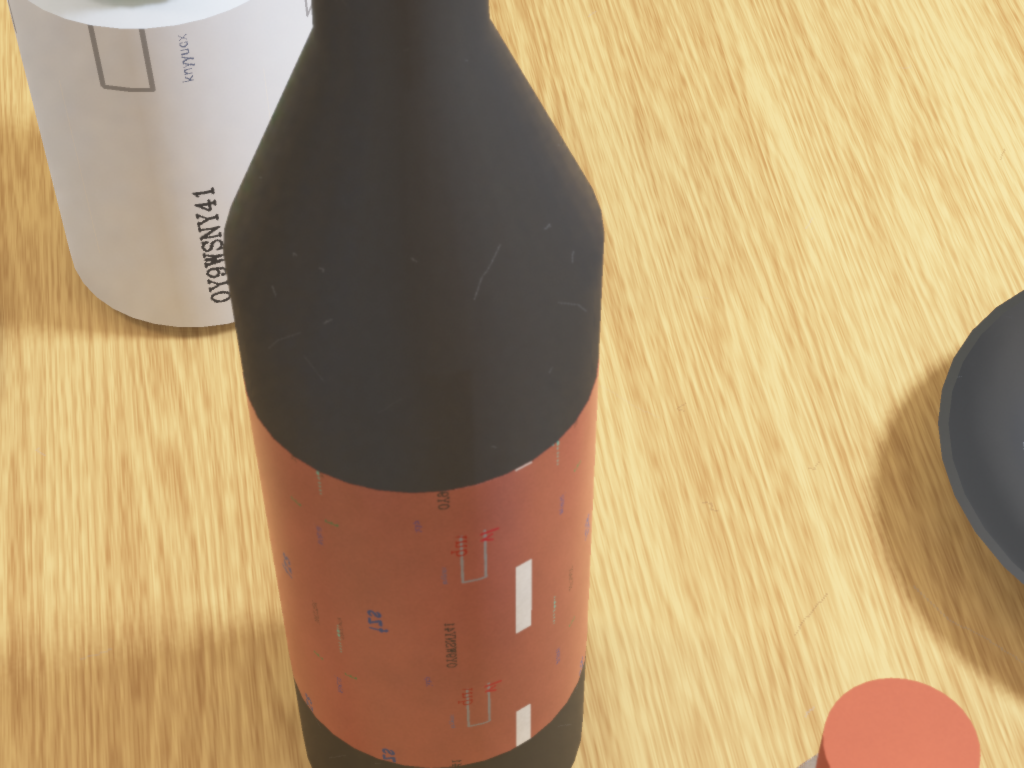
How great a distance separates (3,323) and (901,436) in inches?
11.21

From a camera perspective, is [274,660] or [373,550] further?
[274,660]

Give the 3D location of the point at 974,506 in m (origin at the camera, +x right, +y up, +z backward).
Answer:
(0.129, -0.034, -0.548)

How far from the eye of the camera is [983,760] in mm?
524

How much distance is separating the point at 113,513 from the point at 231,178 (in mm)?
104

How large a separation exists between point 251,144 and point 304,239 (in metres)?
0.216

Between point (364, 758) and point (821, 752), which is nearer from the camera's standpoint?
point (821, 752)

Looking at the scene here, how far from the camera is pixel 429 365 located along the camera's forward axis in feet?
1.202

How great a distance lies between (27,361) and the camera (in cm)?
61.7

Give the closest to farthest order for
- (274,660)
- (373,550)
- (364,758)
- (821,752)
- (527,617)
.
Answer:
1. (821,752)
2. (373,550)
3. (527,617)
4. (364,758)
5. (274,660)

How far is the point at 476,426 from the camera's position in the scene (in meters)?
0.382

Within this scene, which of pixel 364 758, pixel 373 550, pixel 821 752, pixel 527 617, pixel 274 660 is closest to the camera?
pixel 821 752

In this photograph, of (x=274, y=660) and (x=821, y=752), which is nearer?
(x=821, y=752)

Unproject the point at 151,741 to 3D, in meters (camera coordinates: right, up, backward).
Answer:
(-0.097, -0.096, -0.529)

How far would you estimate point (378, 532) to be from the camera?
0.406m

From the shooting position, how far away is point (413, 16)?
33.2 centimetres

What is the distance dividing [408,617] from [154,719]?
0.441ft

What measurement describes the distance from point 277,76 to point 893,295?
0.695 feet

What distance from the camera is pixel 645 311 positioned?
630mm

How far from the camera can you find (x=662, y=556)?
22.35 inches

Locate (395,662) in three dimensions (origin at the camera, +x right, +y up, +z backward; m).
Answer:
(-0.026, -0.063, -0.443)

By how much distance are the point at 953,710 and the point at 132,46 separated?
11.29 inches

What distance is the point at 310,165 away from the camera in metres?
0.356
